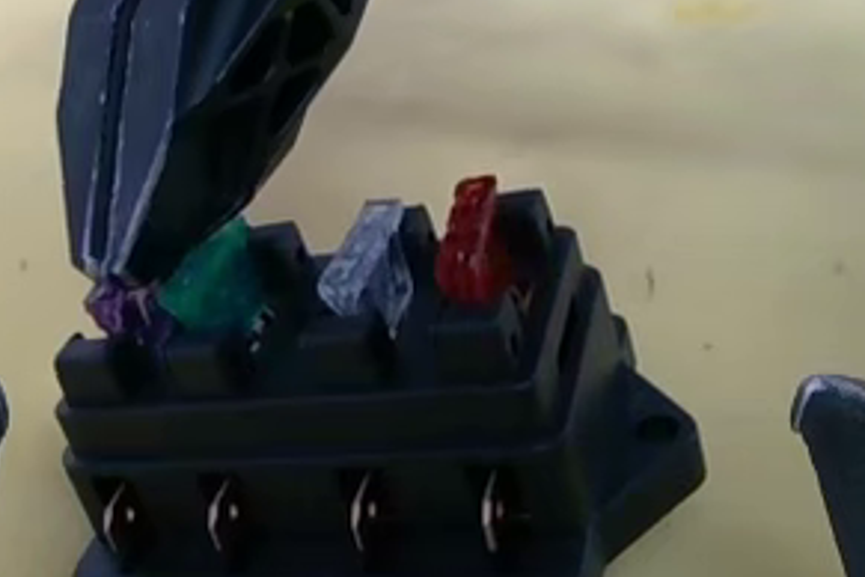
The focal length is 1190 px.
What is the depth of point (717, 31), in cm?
25.6
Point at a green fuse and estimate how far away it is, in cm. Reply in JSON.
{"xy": [215, 295], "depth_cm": 14.1}
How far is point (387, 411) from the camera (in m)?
0.131
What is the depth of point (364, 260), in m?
0.136
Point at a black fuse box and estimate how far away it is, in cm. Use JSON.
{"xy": [322, 477], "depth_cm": 13.7}
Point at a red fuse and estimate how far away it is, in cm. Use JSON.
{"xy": [474, 260], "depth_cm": 13.2}
